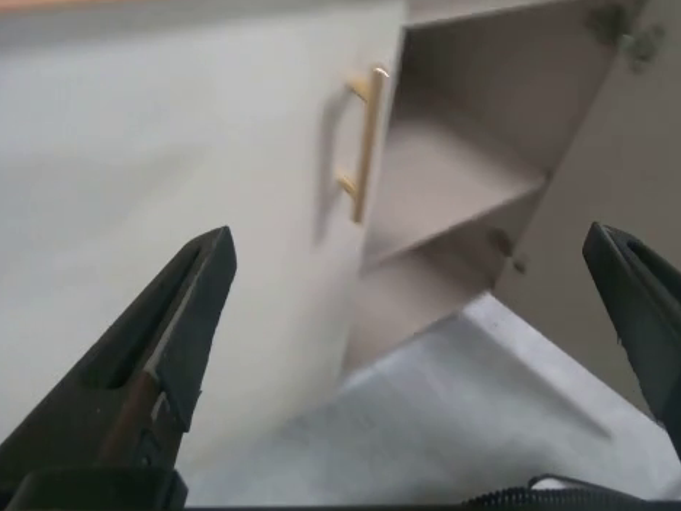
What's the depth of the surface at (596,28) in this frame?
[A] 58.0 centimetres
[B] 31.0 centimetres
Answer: [A]
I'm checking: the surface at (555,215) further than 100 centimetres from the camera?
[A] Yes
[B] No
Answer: [B]
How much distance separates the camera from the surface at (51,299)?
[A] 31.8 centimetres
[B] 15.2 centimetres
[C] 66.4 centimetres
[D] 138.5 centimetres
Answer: [A]
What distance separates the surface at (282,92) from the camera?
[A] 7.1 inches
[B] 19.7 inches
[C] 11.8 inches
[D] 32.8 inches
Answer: [C]
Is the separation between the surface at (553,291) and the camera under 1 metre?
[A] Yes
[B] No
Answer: [A]
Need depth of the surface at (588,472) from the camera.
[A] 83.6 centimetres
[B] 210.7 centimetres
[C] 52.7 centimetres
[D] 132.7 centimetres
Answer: [A]
